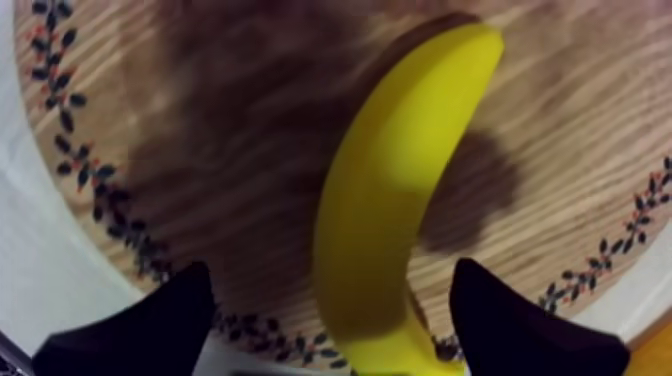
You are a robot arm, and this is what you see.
A straight line from the banana at (400, 191) to the surface at (541, 141) would be 3 inches long.
The surface at (47, 211) and the surface at (354, 93) sit about 6 inches from each other.
In this image, the depth of the banana at (400, 191) is roughly 4 inches.
The straight-line distance between the surface at (370, 278) and the surface at (386, 330) is 1 inch.
